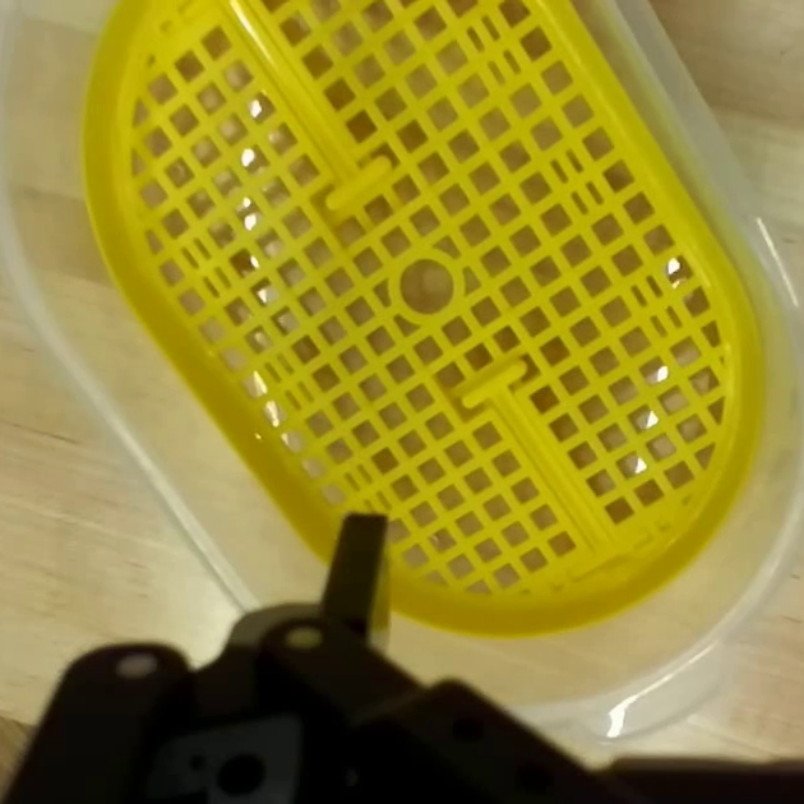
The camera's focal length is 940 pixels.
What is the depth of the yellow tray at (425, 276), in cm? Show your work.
Real span ≈ 16.3 cm
Opposite edges: (208, 408), (649, 132)
Apparent span = √((649 − 208)² + (408 − 132)²) = 520 px
Distance = focal length × real span ÷ apparent span = 940 × 16.3 ÷ 520 = 29.5 cm
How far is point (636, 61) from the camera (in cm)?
26.9
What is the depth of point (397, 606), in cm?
32.0
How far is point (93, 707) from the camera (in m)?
0.100
